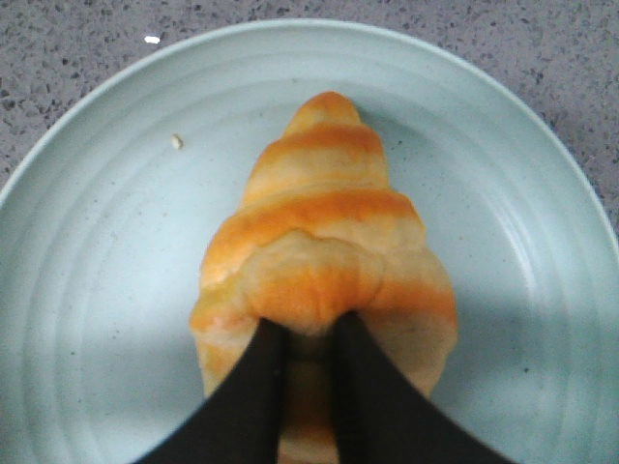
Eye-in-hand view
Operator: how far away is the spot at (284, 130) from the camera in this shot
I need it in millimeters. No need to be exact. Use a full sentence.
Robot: The image puts the spot at (284, 130) at a depth of 149 mm.
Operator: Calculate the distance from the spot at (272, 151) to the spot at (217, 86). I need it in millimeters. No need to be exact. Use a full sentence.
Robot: The straight-line distance between the spot at (272, 151) and the spot at (217, 86) is 31 mm.
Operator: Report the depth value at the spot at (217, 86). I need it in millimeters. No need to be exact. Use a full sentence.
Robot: The range from the camera to the spot at (217, 86) is 151 mm.
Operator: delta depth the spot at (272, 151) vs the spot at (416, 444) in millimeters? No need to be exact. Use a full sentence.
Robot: Seen from the camera, the spot at (272, 151) lies further off than the spot at (416, 444) by about 75 mm.
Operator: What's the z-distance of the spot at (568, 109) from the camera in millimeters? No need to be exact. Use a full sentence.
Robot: From the lens, the spot at (568, 109) is about 194 mm away.
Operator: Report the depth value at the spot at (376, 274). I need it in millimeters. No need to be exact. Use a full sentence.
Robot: The spot at (376, 274) sits 117 mm from the camera.
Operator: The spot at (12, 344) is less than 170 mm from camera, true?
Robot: Yes.
